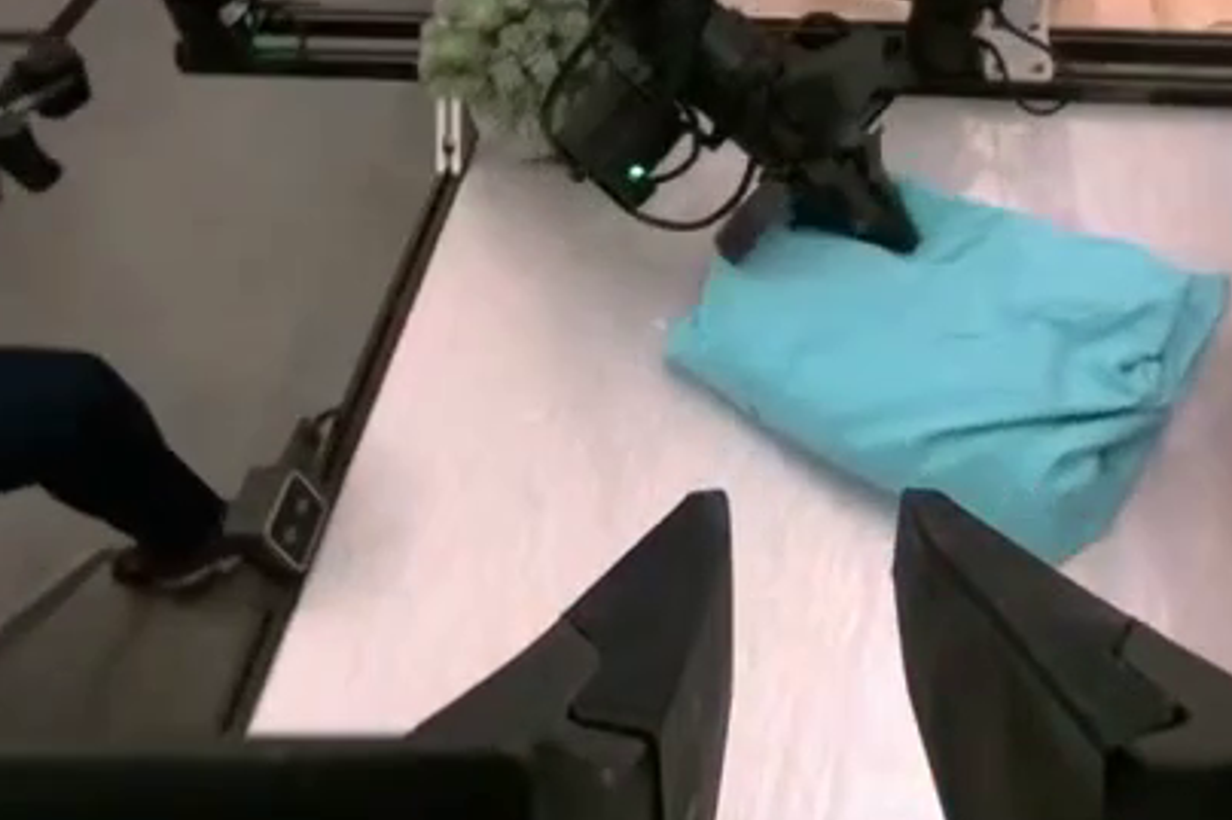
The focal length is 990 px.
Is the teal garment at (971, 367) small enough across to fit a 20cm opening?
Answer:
no
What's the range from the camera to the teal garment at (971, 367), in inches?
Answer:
Close to 20.6in.
